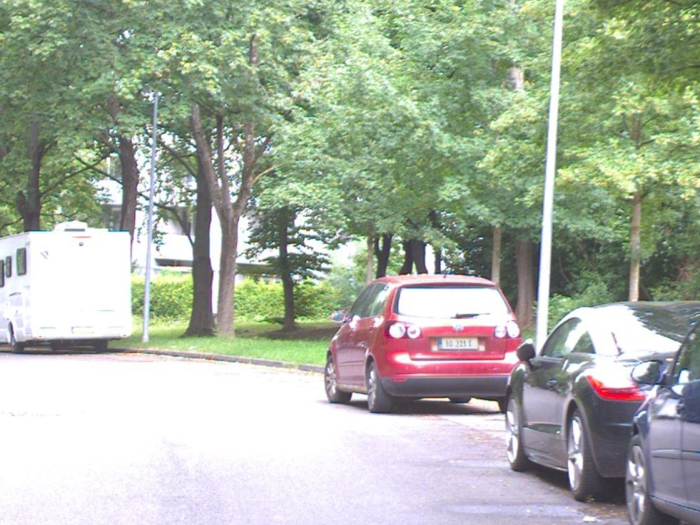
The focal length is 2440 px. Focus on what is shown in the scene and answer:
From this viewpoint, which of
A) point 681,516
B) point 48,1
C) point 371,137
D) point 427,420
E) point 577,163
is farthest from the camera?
point 48,1

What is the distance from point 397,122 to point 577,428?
2293 centimetres

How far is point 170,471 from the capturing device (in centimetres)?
1937

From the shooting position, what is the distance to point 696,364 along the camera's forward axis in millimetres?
13537

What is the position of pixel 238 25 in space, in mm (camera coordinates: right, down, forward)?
(-2301, -4876, 50757)

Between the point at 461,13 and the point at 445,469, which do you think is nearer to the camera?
the point at 445,469

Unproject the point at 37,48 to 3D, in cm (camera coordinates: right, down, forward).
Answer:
(-727, -494, 5725)

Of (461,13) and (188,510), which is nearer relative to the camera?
(188,510)

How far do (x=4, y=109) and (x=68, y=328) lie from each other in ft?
16.9

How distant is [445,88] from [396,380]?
11897 millimetres

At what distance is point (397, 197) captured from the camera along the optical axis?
40.4 m

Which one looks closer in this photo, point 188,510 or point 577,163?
point 188,510

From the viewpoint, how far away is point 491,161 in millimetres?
38963

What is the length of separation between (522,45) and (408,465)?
67.6ft

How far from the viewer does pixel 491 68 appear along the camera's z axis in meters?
39.0

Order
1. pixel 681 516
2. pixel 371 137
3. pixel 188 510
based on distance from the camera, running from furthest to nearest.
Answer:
pixel 371 137
pixel 188 510
pixel 681 516

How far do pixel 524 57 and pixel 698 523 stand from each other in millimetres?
26092

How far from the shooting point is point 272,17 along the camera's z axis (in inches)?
1989

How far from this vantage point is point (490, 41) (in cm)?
3836

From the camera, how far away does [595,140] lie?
32472 mm

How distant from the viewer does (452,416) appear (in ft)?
87.7

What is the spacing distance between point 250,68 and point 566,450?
35463 mm

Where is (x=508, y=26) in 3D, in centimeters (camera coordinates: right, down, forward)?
(252, -373, 3887)
